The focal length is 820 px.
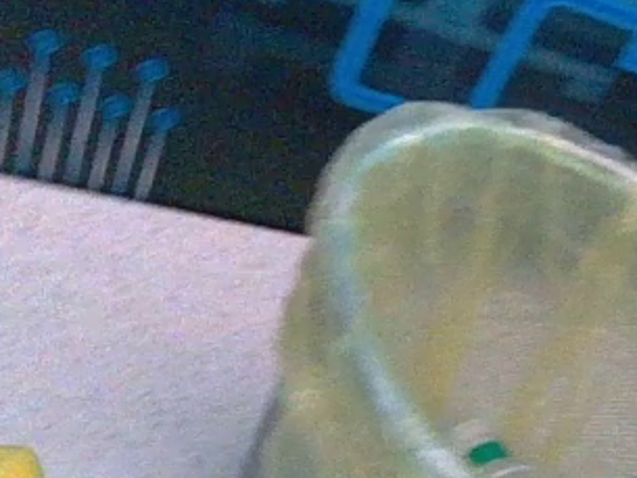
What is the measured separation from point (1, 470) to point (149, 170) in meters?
0.601

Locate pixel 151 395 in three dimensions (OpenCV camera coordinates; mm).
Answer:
(-109, 104, 571)

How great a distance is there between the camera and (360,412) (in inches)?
10.35

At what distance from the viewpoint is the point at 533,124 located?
42.2cm

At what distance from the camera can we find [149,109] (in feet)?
2.096

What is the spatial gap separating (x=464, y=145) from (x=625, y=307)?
14.6 centimetres

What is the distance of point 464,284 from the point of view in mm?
483

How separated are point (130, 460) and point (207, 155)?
0.816ft

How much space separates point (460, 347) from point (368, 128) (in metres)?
0.206

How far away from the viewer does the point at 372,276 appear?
44.1cm

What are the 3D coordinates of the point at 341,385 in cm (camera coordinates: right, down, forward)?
(0.8, 4.7, 26.8)

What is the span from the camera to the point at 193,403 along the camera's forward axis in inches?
22.70

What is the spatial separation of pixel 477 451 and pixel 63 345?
0.284 meters

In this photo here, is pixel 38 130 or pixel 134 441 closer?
pixel 134 441

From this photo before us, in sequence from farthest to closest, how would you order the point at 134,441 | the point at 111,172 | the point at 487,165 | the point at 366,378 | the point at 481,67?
the point at 111,172 > the point at 481,67 > the point at 134,441 > the point at 487,165 > the point at 366,378

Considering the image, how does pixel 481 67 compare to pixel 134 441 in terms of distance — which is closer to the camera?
pixel 134 441

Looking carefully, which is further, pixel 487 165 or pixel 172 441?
pixel 172 441

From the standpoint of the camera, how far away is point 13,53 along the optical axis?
0.600 metres

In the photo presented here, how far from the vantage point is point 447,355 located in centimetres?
52.2

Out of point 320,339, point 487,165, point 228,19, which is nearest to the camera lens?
point 320,339

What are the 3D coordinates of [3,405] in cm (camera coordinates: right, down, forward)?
(-19.0, 10.1, 53.2)

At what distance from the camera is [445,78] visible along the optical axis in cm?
63.3

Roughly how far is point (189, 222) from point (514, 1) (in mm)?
320
